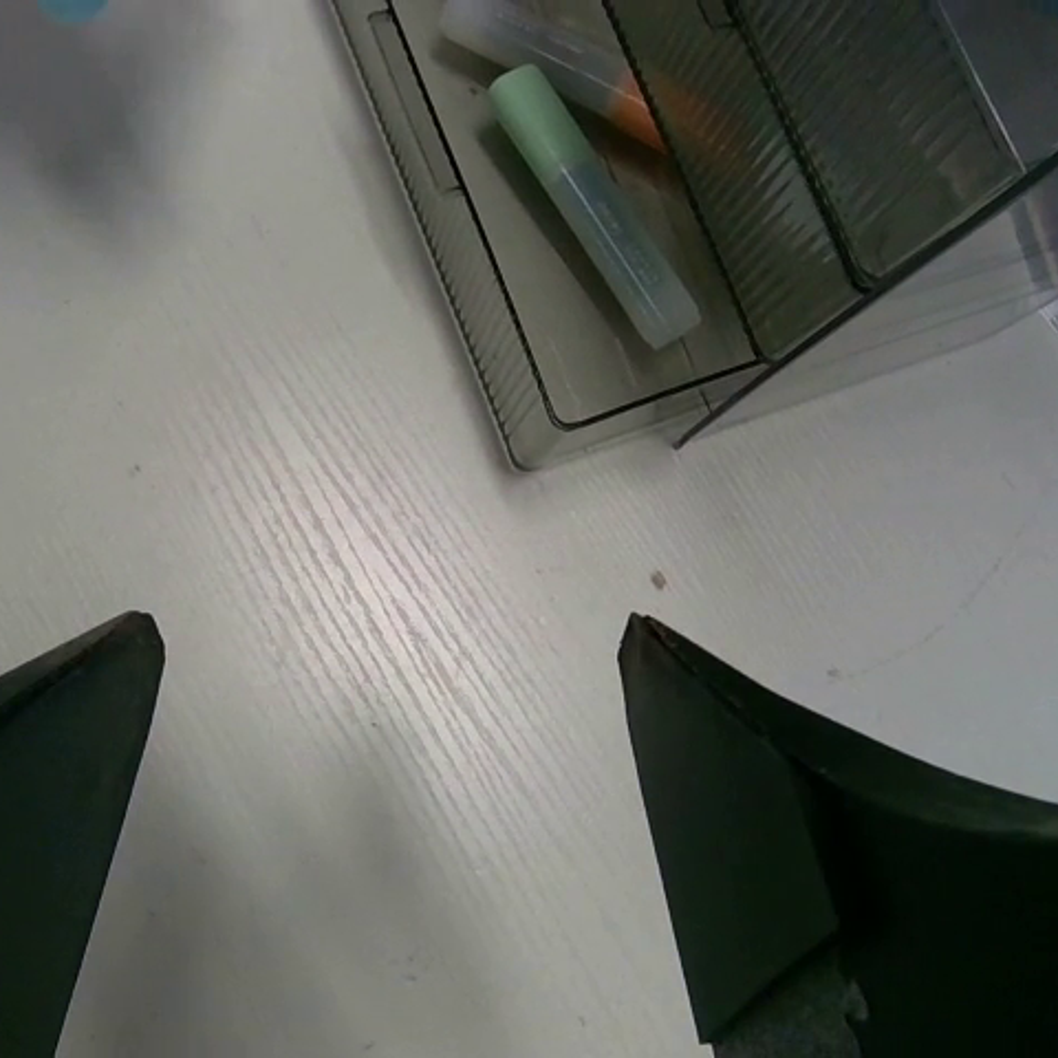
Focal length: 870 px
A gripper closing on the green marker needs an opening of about 2 cm.
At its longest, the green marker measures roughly 12 cm.
